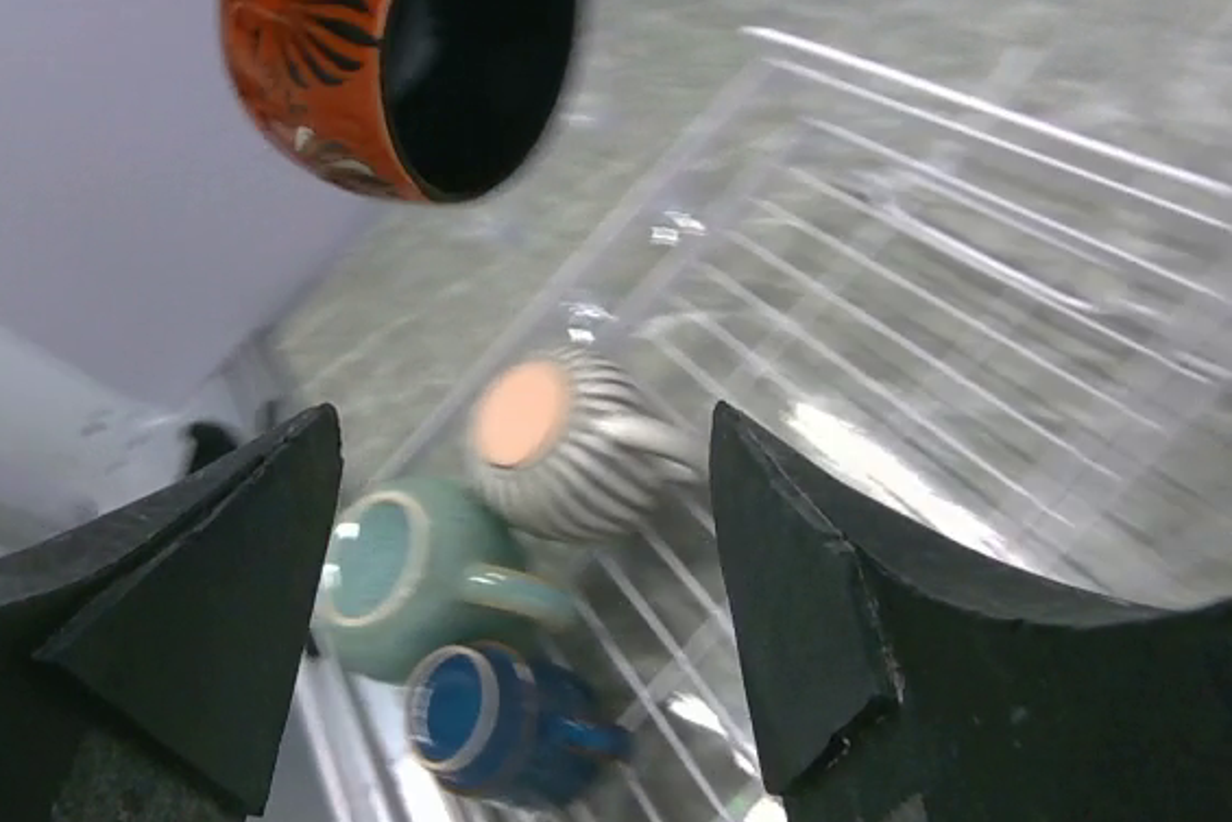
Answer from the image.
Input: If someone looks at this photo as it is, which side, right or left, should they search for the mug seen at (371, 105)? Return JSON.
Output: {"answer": "left"}
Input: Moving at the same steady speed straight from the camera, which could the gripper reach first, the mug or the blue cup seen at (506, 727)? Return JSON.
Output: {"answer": "the mug"}
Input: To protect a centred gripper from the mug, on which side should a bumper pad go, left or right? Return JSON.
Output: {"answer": "left"}
